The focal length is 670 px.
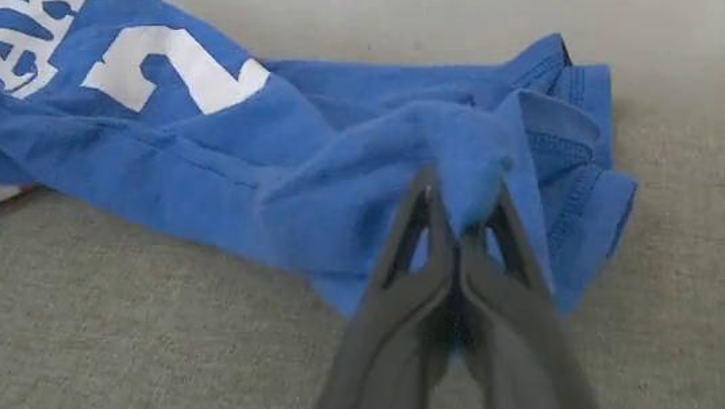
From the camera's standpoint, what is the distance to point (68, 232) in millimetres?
266

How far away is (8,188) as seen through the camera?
281 millimetres

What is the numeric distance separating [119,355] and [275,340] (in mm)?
48

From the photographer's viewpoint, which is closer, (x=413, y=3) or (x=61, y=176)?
(x=61, y=176)

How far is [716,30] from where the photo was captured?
327 mm

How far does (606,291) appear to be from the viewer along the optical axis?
0.695ft

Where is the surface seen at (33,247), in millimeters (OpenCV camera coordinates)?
(-118, 14, 265)

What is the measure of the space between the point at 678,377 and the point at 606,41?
0.734ft

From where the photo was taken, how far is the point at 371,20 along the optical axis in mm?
399

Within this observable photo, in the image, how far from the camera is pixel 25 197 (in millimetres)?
284

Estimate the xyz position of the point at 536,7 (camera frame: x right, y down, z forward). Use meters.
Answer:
(0.096, -0.109, 0.352)

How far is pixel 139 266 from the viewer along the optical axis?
0.822 feet

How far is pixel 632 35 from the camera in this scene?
1.141ft

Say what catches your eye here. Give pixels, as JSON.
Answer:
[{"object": "jersey T-shirt", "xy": [139, 117]}, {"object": "blue hem", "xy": [575, 157]}]

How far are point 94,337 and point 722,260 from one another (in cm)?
20.6

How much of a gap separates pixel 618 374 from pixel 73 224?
7.87 inches
